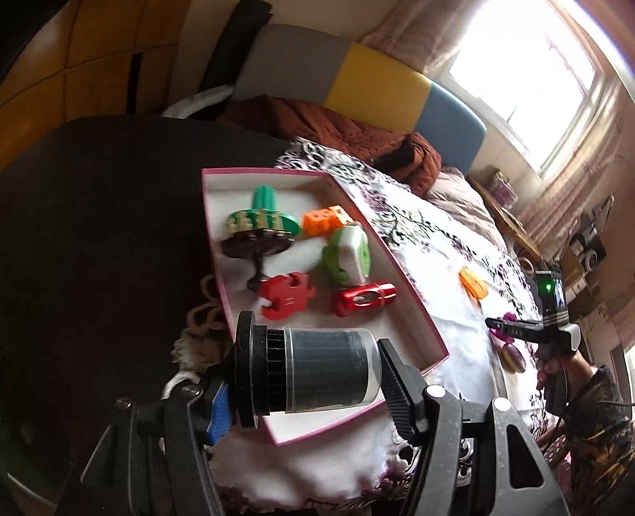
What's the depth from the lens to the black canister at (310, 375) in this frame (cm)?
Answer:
9.2 cm
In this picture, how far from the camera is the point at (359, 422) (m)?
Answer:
0.178 m
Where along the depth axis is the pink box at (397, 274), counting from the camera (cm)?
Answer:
26.9 cm
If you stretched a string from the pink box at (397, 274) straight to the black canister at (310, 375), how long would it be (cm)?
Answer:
20.7 cm
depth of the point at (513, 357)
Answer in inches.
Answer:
11.3 in
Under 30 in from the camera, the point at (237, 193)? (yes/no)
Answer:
yes
